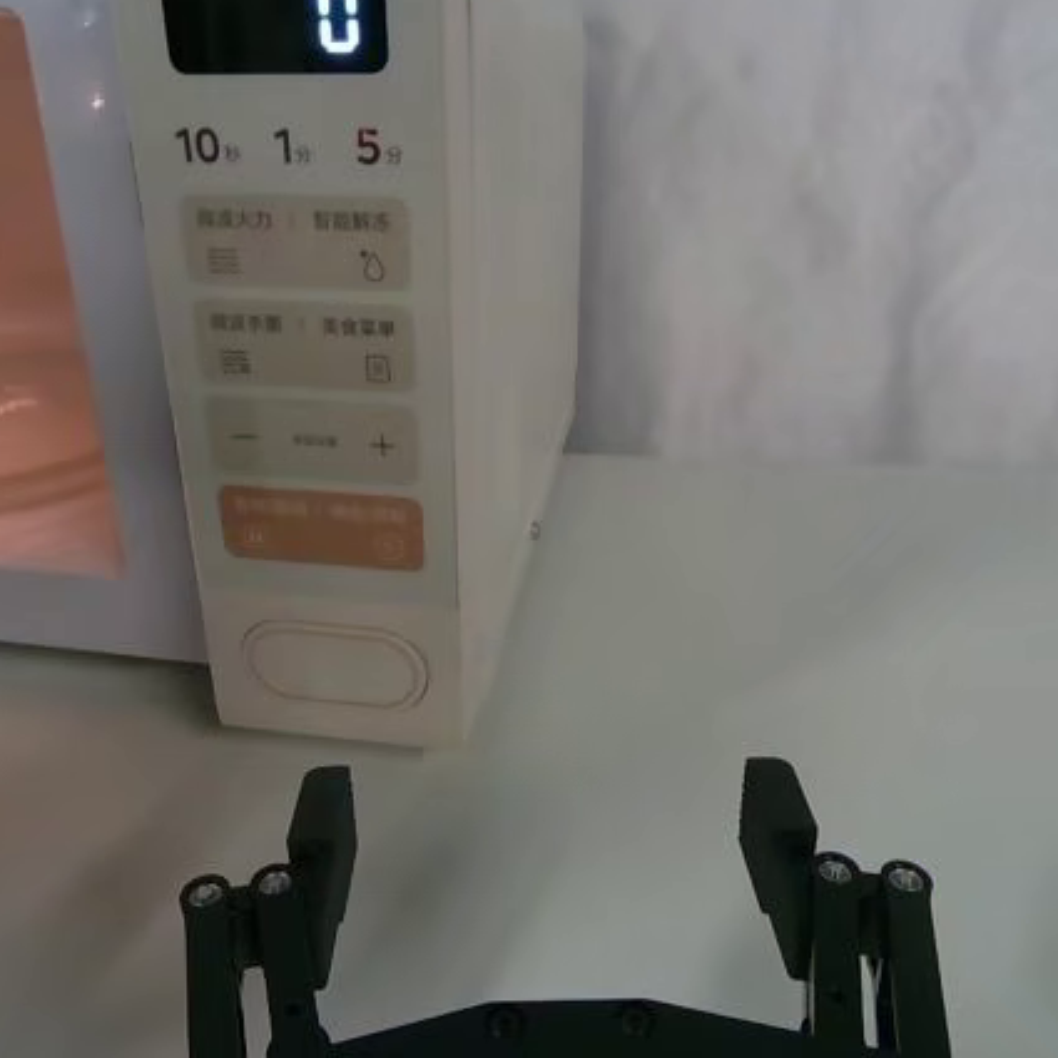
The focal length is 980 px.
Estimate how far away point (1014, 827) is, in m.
0.290
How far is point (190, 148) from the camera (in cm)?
23.6
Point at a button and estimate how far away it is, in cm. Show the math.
Location: (342, 663)
Opposite edges: (246, 656), (427, 672)
Span in the image = sqrt((427 - 246)^2 + (672 - 656)^2) = 182 px
Actual span ≈ 5.6 cm
Distance = focal length * actual span / span in the image = 980 * 5.6 / 182 = 30.2 cm
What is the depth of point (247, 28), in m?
0.223
